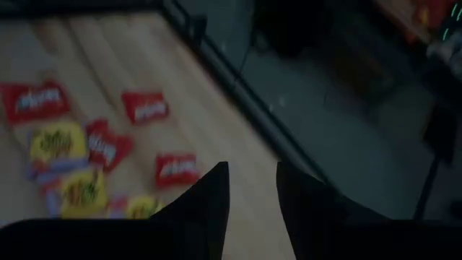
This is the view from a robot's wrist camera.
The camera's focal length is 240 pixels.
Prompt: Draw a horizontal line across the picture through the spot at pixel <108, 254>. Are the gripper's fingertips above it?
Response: yes

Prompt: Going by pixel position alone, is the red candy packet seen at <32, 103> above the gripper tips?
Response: yes

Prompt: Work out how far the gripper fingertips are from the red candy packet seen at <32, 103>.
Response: 418 millimetres

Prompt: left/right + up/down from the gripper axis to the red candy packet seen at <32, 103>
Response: 326 millimetres left; 32 millimetres down

